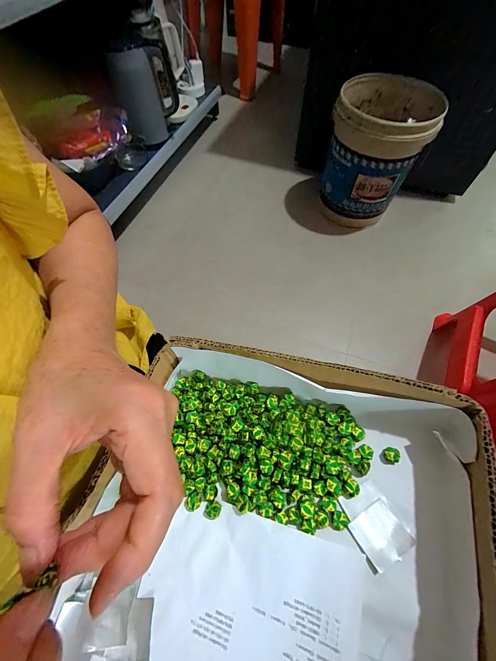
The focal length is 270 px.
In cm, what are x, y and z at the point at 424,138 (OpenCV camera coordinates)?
(43.0, -46.7, 65.6)

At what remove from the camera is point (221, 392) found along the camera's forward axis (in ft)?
0.919

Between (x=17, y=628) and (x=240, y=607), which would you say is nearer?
(x=17, y=628)

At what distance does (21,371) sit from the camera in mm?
153

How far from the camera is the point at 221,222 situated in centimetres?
96.1

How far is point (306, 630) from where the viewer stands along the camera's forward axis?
0.190m

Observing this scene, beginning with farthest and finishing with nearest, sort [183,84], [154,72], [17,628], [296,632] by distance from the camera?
[183,84]
[154,72]
[296,632]
[17,628]

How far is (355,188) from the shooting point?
0.790 meters

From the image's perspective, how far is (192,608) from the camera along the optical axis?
206mm

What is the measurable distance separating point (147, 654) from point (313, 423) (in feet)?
0.681

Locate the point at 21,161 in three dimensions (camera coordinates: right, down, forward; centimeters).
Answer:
(-10.8, -8.1, 12.9)

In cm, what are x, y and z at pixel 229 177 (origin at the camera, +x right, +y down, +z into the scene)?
(-7.2, -59.4, 104.3)

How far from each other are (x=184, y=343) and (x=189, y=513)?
152 mm

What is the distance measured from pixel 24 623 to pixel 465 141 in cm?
122.8

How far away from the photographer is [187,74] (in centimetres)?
105.7

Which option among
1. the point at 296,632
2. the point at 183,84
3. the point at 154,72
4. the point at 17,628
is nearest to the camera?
the point at 17,628

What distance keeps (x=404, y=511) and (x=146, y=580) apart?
0.216 meters

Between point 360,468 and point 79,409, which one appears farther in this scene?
point 360,468

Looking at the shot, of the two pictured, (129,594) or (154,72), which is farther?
(154,72)

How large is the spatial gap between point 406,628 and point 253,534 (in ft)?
0.383

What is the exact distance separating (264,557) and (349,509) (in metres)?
0.078

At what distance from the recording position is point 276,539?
216mm

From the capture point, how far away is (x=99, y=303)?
202 mm
